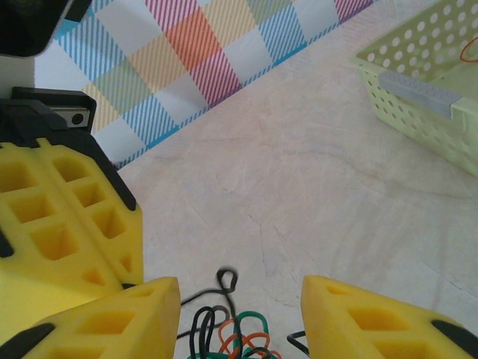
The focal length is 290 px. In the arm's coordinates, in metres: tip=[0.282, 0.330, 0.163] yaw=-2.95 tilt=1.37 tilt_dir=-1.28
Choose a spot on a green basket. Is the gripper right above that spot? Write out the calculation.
Green basket: pixel (422, 89)
Going straight down, the gripper lands: below the picture
Offset right in the picture ~ 0.124 m
Offset up in the picture ~ 0.163 m
Picture right, in the arm's axes = (cos(yaw), sin(yaw)) = (cos(-2.95), sin(-2.95)) = (-0.982, -0.190)
Picture up, in the arm's axes = (-sin(yaw), cos(yaw)) = (0.190, -0.982)
Move = offset right * picture right + offset up * picture up = 0.124 * (-0.982, -0.190) + 0.163 * (0.190, -0.982) = (-0.091, -0.184) m
New position = tip + move = (0.282, 0.330) + (-0.091, -0.184) = (0.191, 0.146) m
Distance to move = sqrt((-0.091)**2 + (-0.184)**2) = 0.205 m
Lined up (within 0.02 m)? 0.205 >= 0.02, so no
